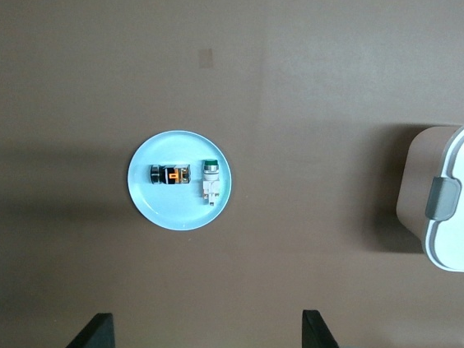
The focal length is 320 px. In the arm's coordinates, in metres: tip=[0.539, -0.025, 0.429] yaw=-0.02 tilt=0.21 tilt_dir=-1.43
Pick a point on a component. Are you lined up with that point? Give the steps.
Component: pixel (210, 175)
Spot straight below the gripper: (216, 163)
Offset right in the picture ~ -0.012 m
Offset up in the picture ~ -0.020 m
Picture right, in the arm's axes = (cos(yaw), sin(yaw)) = (cos(-0.02), sin(-0.02)) = (1.000, -0.020)
Picture up, in the arm's axes = (-sin(yaw), cos(yaw)) = (0.020, 1.000)
Move = offset right * picture right + offset up * picture up = -0.012 * (1.000, -0.020) + (-0.020) * (0.020, 1.000) = (-0.012, -0.020) m
New position = tip + move = (0.539, -0.025) + (-0.012, -0.020) = (0.527, -0.045) m
Distance to move = sqrt((-0.012)**2 + (-0.020)**2) = 0.023 m
Lined up (within 0.02 m)? 0.023 >= 0.02, so no
